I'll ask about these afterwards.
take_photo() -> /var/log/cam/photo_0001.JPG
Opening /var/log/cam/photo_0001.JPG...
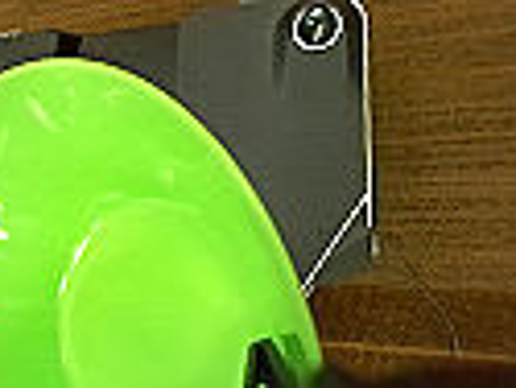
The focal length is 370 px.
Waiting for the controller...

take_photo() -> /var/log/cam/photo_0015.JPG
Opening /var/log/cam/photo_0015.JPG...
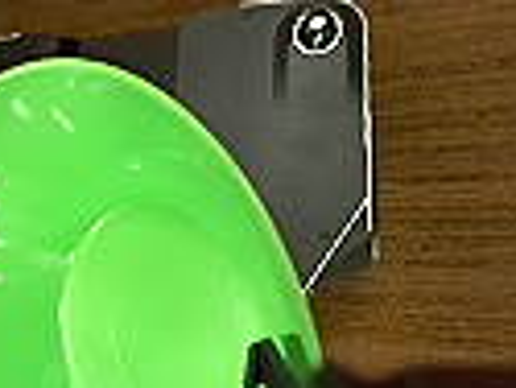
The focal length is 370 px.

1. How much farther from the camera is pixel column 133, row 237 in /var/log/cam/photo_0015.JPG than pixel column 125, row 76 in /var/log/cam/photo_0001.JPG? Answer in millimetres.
31
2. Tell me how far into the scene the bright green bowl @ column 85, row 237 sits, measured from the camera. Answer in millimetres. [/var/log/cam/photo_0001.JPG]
176
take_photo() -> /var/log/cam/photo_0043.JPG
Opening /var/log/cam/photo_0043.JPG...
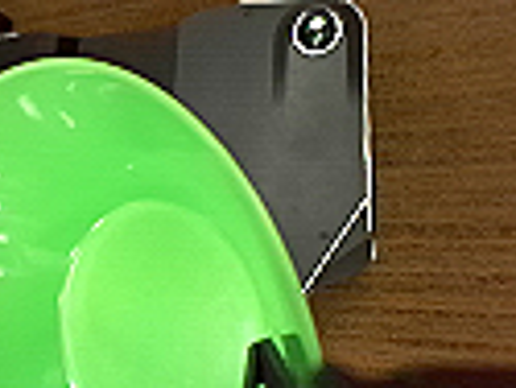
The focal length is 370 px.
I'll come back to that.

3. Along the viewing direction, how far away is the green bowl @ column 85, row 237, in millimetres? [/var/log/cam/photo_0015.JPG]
185
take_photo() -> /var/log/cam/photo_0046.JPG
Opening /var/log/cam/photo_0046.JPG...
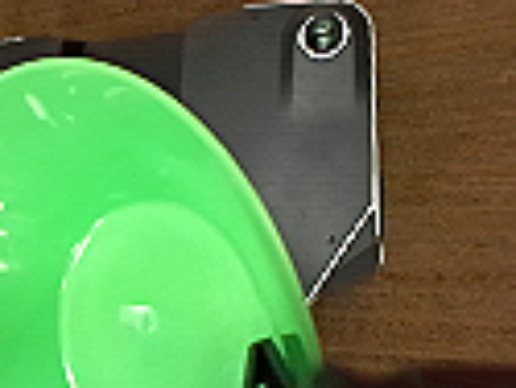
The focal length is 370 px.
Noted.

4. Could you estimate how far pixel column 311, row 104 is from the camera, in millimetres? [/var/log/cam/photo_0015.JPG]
437
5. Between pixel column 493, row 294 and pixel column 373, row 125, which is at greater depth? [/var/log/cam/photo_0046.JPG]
pixel column 493, row 294
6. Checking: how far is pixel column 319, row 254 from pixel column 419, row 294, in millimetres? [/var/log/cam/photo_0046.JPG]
315
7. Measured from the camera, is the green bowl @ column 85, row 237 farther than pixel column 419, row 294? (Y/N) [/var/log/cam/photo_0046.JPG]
N.
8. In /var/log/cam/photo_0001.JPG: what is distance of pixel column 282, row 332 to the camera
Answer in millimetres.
123
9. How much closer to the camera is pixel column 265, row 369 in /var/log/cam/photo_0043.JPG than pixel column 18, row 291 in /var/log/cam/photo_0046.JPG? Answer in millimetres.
61
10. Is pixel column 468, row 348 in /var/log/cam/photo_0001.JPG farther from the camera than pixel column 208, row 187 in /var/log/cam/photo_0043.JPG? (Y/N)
Y.
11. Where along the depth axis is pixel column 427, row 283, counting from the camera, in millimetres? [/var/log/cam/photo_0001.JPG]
640
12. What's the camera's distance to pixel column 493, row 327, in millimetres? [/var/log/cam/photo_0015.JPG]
640
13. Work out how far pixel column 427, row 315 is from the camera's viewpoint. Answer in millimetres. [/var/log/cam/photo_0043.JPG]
631
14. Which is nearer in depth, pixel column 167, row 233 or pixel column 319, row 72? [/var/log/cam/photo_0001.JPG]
pixel column 167, row 233
